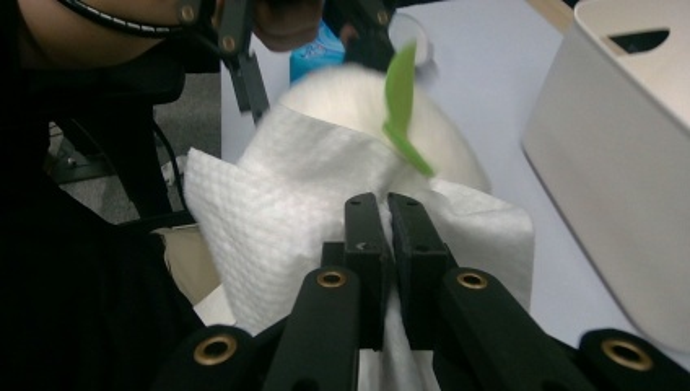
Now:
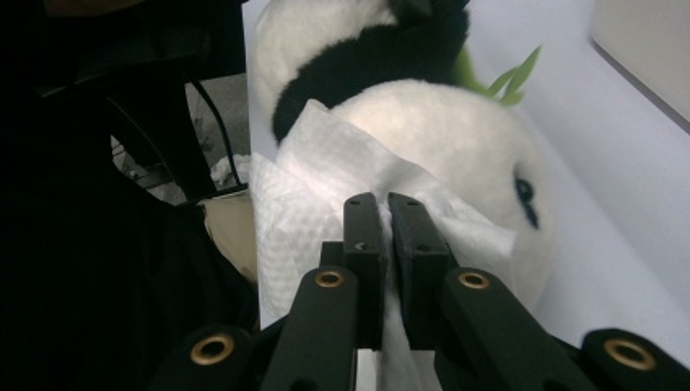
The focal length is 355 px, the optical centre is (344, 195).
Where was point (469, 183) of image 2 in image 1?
hidden
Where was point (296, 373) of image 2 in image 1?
on the gripper
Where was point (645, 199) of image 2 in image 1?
[542, 300]
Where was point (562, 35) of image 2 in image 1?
[501, 135]
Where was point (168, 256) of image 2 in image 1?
[127, 295]
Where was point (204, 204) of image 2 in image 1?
[163, 234]
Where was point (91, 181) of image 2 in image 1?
[52, 214]
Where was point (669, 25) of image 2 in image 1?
[572, 164]
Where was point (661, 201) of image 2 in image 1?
[552, 302]
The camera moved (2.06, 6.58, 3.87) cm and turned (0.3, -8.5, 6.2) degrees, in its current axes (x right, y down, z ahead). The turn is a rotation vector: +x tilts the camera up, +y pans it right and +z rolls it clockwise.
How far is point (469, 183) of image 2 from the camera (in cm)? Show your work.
In image 1: hidden, so can't triangulate
Estimated depth ≈ 12.9 cm
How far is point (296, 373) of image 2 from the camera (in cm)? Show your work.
In image 1: it moves with the camera, so can't triangulate
Estimated depth ≈ 4.8 cm
